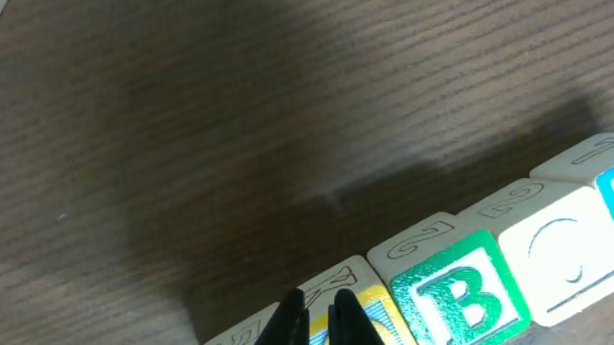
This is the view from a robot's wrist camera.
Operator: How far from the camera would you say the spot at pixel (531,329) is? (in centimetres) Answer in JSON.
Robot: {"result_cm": 13.9}
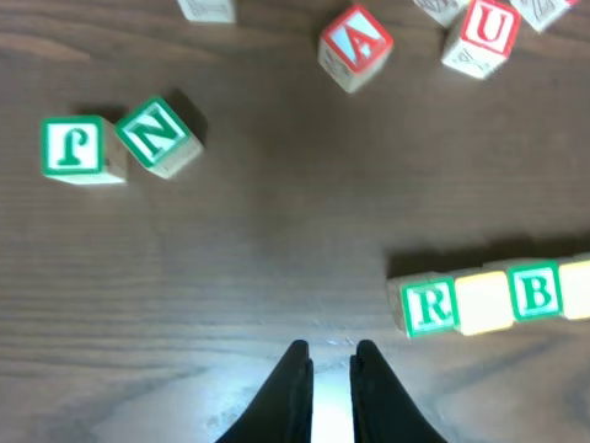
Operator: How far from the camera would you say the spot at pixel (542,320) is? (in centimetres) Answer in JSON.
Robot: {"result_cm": 23.9}
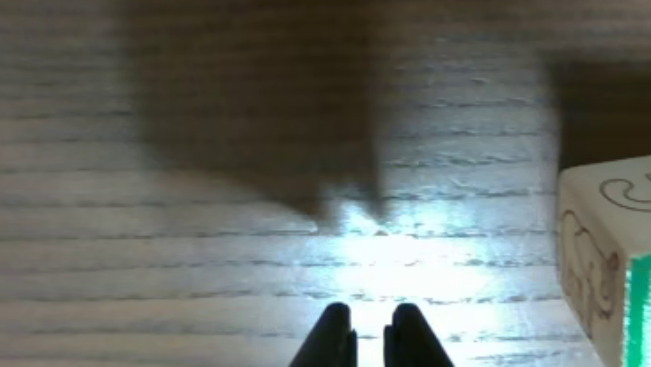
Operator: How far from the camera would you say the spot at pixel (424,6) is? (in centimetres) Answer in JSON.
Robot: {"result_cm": 9.5}
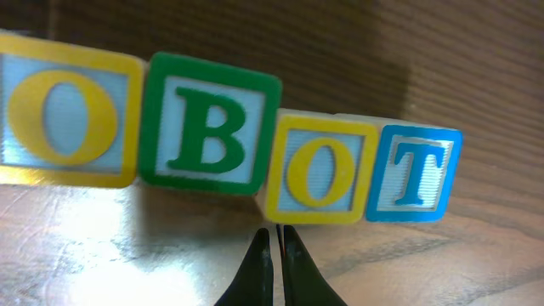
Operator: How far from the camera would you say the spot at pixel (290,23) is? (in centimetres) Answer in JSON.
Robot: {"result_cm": 9.3}
